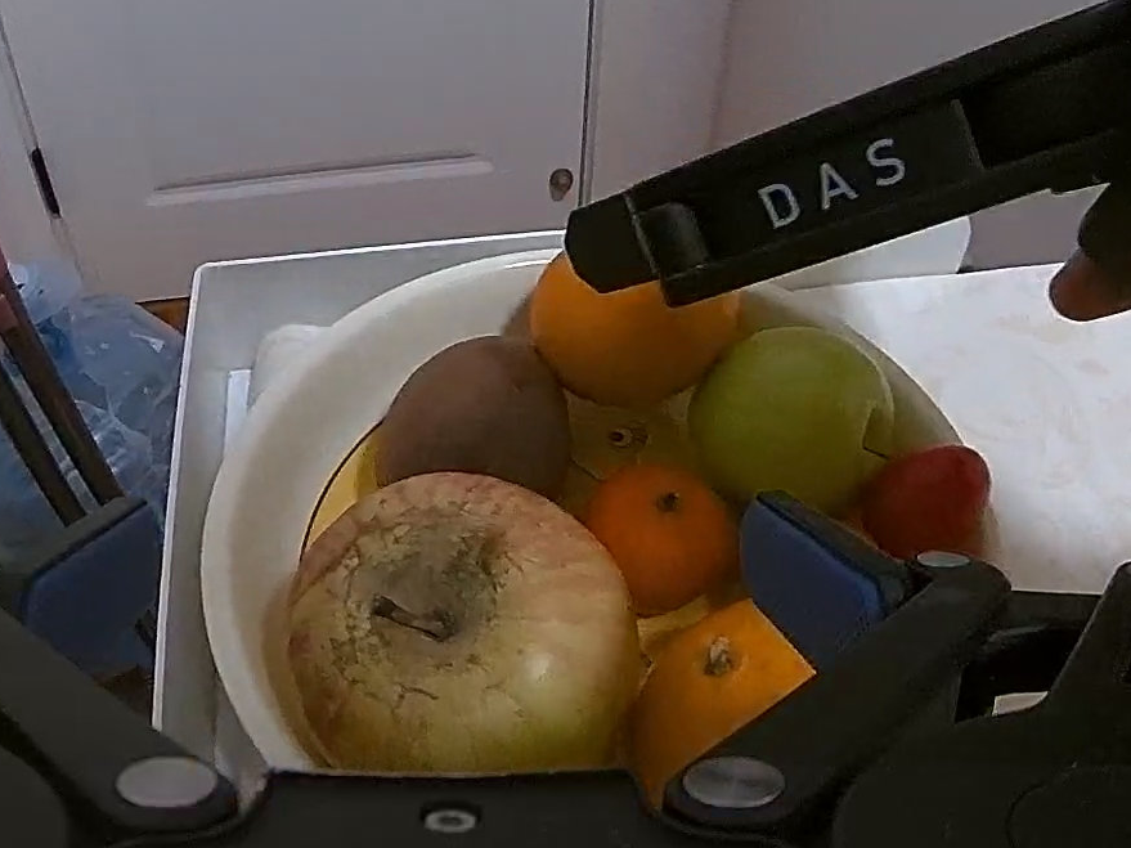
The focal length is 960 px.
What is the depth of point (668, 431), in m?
0.251
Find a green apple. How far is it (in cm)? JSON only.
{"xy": [797, 409], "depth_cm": 22.6}
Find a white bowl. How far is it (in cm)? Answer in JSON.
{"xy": [332, 398], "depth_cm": 26.4}
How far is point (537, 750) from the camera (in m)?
0.160
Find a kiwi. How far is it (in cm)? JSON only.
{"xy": [481, 409], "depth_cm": 24.0}
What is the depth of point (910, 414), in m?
0.237
